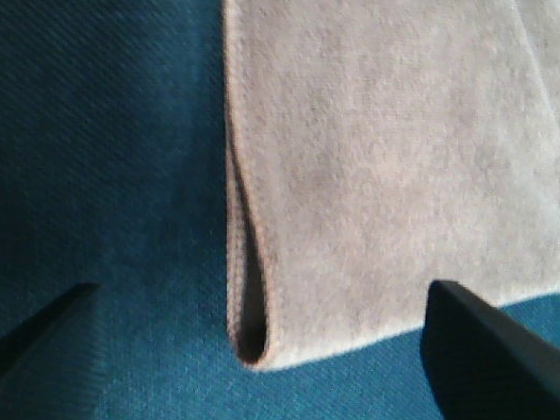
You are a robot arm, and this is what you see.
**How far away from the viewer does point x=389, y=148 sit?**
The depth is 175mm.

**In terms of depth, which comes first from the camera: point x=300, y=255 or point x=130, y=156?**
Point x=130, y=156, I think.

**Could you estimate how far point x=284, y=105 is from the camera?**
Somewhere near 152mm.

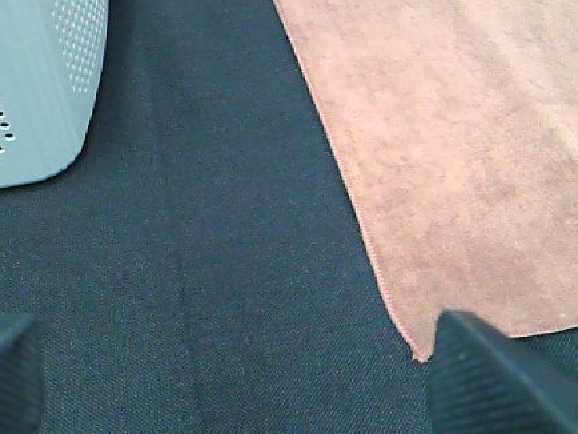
**How far away from the viewer does point x=564, y=337 sit?**
The depth is 398mm.

**In terms of depth, which comes first from the camera: point x=413, y=101 or point x=251, y=365?**
Point x=251, y=365, I think.

**Could you estimate how far point x=83, y=165 is from the camera?**
Somewhere near 462mm.

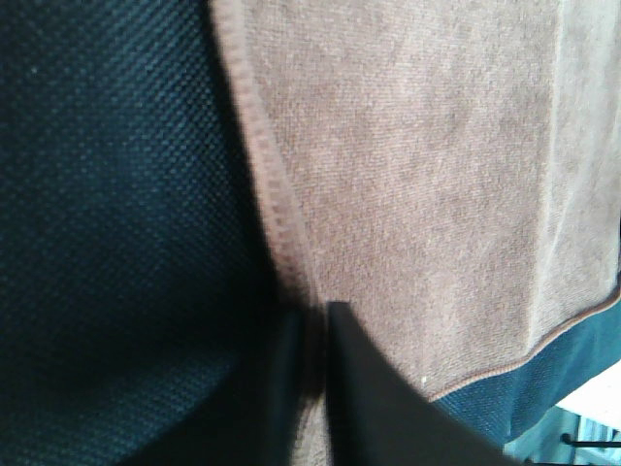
**How far away from the viewer does point x=33, y=215 sit?**
The depth is 86mm.

**In terms of depth, which comes first from the camera: point x=473, y=406 or point x=136, y=341?**
Point x=136, y=341, I think.

**Could you estimate how far point x=156, y=22 is from the camera?**
Somewhere near 95mm.

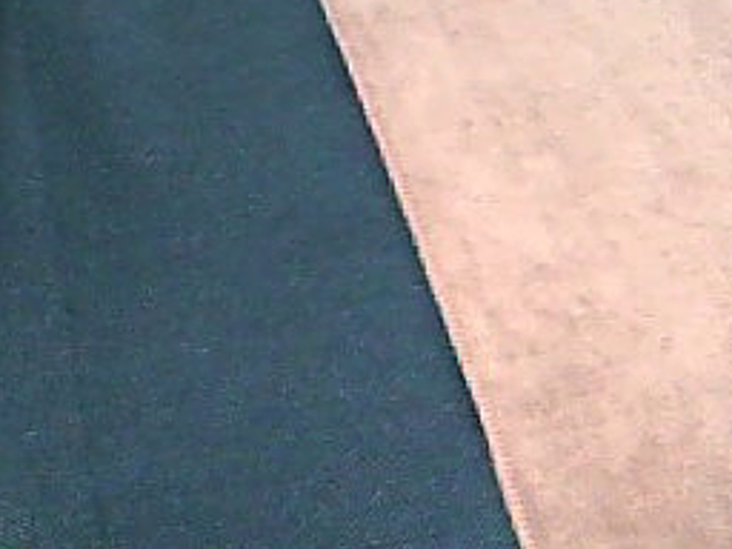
**How far away from the viewer does point x=215, y=164 sit?**
The depth is 517mm.

**In terms of depth, which comes first from the camera: point x=35, y=398 or point x=38, y=50?**
Point x=35, y=398, I think.

**Could you estimate how far point x=158, y=430 is from the camera?**
Somewhere near 433mm.

